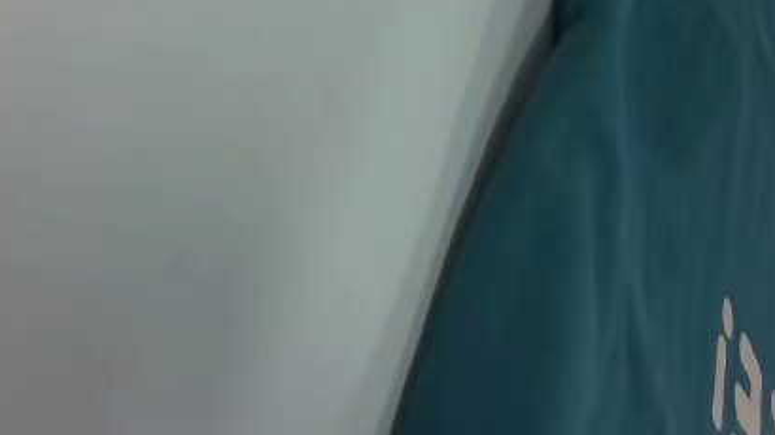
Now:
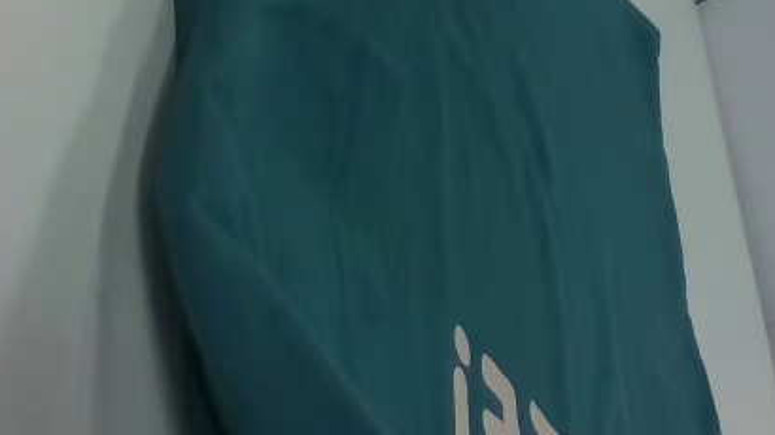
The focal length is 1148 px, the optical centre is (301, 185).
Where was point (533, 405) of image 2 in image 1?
[774, 394]
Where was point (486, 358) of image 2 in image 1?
[744, 336]
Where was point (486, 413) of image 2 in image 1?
[738, 386]
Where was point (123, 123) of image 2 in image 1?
[516, 30]
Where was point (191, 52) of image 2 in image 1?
out of view
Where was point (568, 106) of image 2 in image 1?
out of view
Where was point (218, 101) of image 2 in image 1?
[596, 27]
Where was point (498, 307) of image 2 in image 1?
[760, 293]
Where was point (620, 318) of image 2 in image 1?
out of view
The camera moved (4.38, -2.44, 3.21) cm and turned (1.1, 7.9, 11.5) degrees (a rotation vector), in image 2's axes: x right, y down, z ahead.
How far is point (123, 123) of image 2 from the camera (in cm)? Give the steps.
Same point in image 1: (516, 30)
Lens distortion: small
Without the rotation = (516, 30) rotated by (-1.1, -7.9, -11.5) degrees = (324, 31)
Disparity in x = 324 - 123 = 201 px
Pixels from centre = 324 - 301 = 23 px
Depth = (focal length * move right - pixels from centre * move ahead) / disparity = (1148 * 4.38 - 23 * 3.21) / 201 = (5028.24 - 73.83) / 201 = 4954.41 / 201 = 24.6 cm
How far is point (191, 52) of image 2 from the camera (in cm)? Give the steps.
Same point in image 1: out of view, so can't triangulate
Depth ~ 27.7 cm
